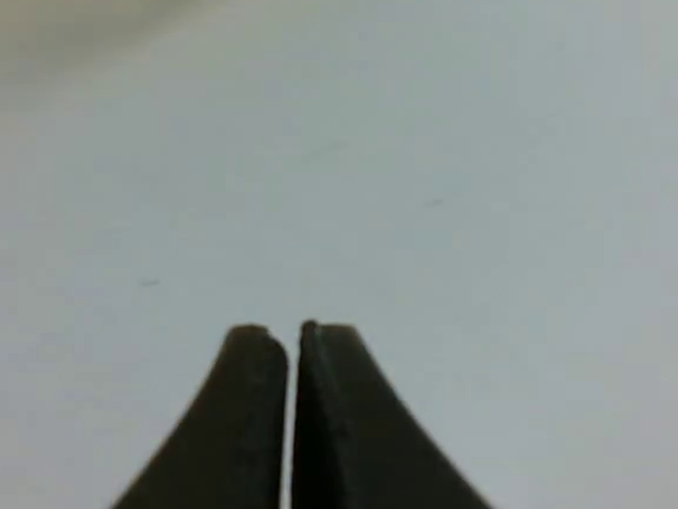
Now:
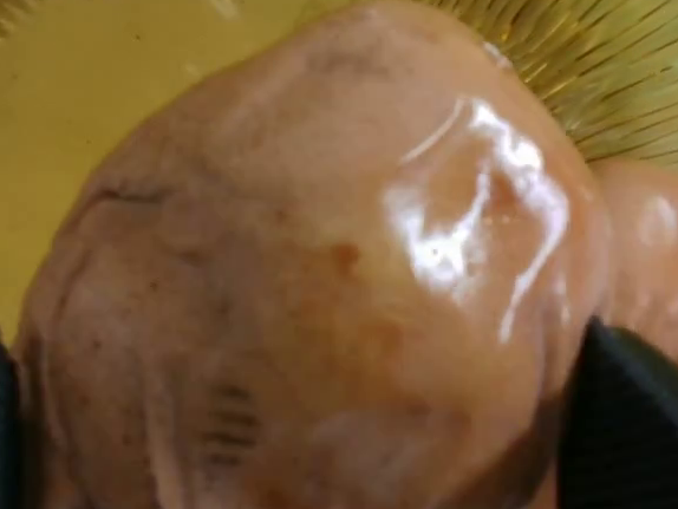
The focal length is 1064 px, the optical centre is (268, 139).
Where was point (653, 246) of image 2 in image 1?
out of view
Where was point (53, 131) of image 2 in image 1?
out of view
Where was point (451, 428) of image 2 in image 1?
out of view
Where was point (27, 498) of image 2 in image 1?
on the gripper
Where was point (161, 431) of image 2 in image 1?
out of view
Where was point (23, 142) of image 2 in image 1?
out of view
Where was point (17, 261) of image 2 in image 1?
out of view
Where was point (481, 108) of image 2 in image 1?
out of view
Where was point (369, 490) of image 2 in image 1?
out of view
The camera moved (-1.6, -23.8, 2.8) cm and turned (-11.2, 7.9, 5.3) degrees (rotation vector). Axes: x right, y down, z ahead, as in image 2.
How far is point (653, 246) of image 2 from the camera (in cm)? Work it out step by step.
In image 1: out of view, so can't triangulate
Depth ~ 14.4 cm
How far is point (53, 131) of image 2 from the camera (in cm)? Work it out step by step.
In image 1: out of view, so can't triangulate
Depth ~ 19.8 cm
